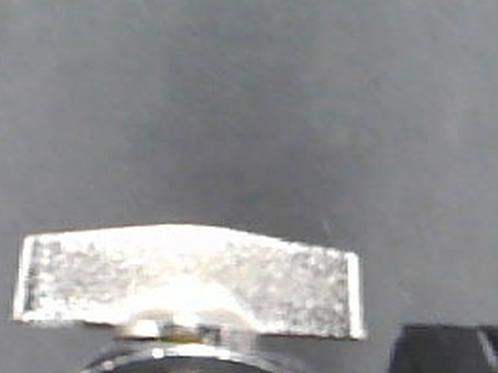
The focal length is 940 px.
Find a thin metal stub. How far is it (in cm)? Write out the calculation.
Position in the image: (187, 282)
Opposite edges: (18, 282), (358, 282)
Apparent span = 358 - 18 = 340 px
True span ≈ 4.9 cm
Distance from the camera = focal length × true span / apparent span = 940 × 4.9 / 340 = 13.5 cm
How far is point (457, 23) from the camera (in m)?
0.485
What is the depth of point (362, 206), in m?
0.445
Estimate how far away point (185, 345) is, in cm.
11.1
